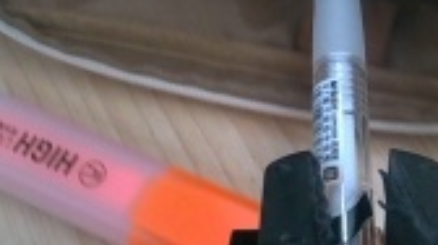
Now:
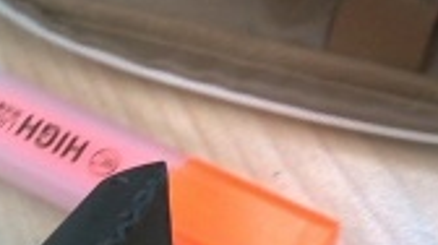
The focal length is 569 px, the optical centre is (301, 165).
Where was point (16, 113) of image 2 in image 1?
[13, 131]
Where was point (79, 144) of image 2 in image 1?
[70, 158]
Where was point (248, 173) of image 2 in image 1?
[227, 170]
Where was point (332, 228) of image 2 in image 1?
hidden
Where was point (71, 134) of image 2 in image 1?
[62, 148]
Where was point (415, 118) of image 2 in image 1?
[379, 110]
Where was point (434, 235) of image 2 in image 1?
hidden
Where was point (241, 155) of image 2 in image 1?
[220, 154]
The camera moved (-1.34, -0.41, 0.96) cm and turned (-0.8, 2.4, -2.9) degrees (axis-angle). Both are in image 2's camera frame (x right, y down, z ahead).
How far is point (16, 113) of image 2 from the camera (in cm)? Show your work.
In image 1: (13, 131)
Lens distortion: small
With the camera's turn undone = (13, 131) rotated by (0.8, -2.4, 2.9) degrees = (-16, 107)
Shift in x = -16 - 16 = -32 px
Pixels from centre = -16 - 301 = -317 px
Depth = (focal length × move right - pixels from centre × move ahead) / shift = (569 × (-1.34) - (-317) × 0.96) / (-32) = (-762.46 - (-304.32)) / (-32) = -458.14 / (-32) = 14.3 cm
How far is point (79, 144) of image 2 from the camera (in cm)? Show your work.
In image 1: (70, 158)
Lens distortion: small
With the camera's turn undone = (70, 158) rotated by (0.8, -2.4, 2.9) degrees = (43, 137)
Shift in x = 43 - 79 = -36 px
Pixels from centre = 43 - 301 = -258 px
Depth = (focal length × move right - pixels from centre × move ahead) / shift = (569 × (-1.34) - (-258) × 0.96) / (-36) = (-762.46 - (-247.68)) / (-36) = -514.78 / (-36) = 14.3 cm
